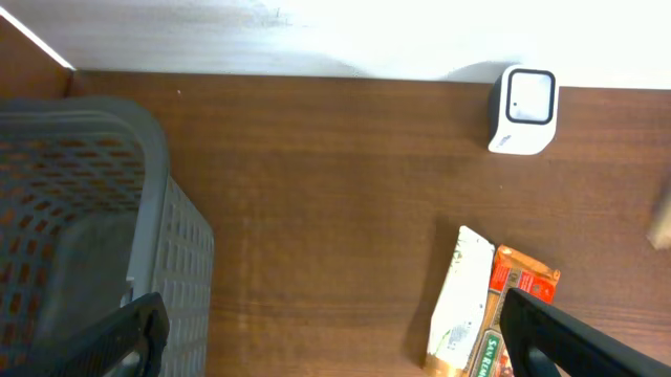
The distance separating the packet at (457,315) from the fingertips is 43 cm.
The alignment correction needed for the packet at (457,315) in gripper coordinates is 17 cm right and 29 cm down.
